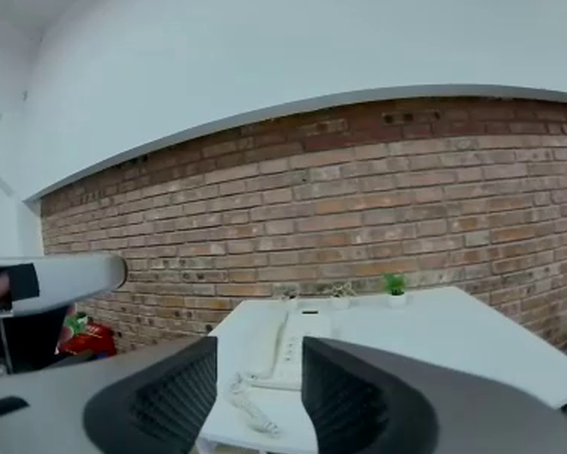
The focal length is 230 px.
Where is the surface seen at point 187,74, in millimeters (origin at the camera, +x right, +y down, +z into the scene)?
(-355, -589, 732)

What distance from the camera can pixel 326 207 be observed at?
79.7 cm

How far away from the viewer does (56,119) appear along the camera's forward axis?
915 mm

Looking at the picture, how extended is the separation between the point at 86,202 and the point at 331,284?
1.37 metres

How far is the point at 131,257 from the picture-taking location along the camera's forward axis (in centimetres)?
97.3

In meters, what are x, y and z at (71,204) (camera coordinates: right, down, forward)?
(-1.312, -0.146, 1.075)

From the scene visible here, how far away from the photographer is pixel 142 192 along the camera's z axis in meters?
0.95

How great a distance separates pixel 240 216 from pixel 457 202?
0.79 meters

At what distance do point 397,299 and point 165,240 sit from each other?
923mm

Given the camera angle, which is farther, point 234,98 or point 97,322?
point 97,322

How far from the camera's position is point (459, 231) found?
711 millimetres

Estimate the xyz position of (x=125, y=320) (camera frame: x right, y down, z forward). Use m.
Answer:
(-0.830, 0.505, 0.998)

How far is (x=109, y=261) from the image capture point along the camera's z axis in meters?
0.11

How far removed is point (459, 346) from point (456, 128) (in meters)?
0.72

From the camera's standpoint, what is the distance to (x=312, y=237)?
807 millimetres

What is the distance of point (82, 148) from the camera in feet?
2.81

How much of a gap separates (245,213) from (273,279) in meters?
0.27

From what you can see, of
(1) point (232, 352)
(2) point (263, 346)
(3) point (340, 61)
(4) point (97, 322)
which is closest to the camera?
(2) point (263, 346)

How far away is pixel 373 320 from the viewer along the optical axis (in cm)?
58.5

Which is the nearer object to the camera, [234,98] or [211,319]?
[234,98]

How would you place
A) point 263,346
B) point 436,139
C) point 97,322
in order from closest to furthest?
point 263,346, point 436,139, point 97,322

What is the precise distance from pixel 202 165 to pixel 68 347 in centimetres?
127.2

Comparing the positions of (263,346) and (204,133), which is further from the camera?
(204,133)
